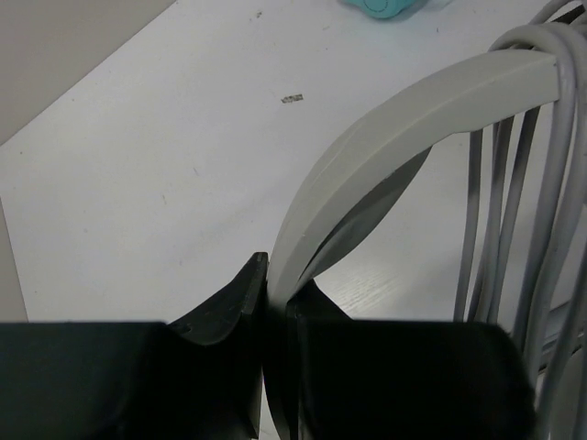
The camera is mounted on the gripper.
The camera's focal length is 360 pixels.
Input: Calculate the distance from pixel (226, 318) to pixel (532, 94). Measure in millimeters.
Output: 81 millimetres.
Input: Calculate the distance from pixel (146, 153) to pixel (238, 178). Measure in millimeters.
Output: 175 millimetres.
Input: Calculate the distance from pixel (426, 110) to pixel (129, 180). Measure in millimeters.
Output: 569 millimetres.
